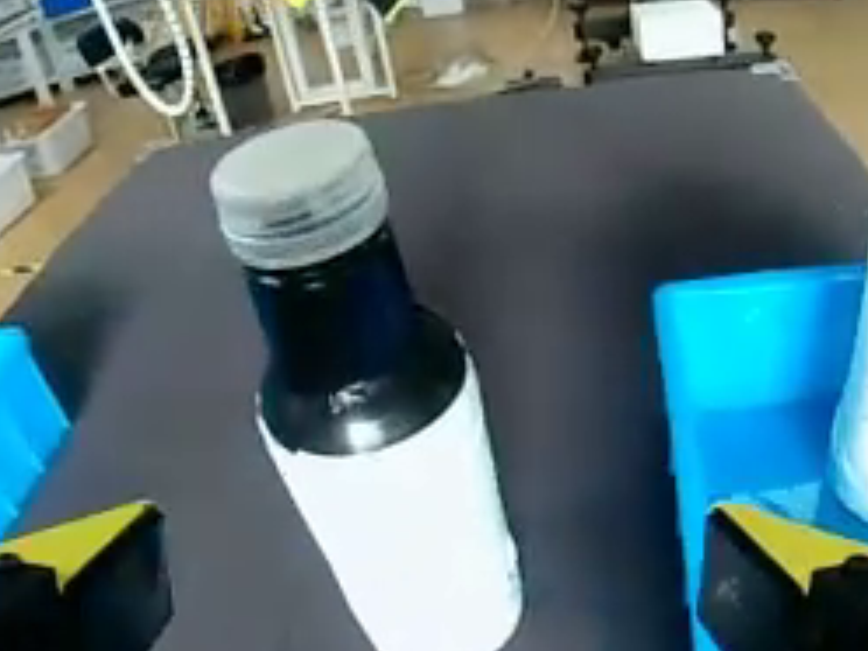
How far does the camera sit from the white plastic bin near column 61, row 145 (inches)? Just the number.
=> 113.6
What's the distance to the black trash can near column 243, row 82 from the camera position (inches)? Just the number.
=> 108.7
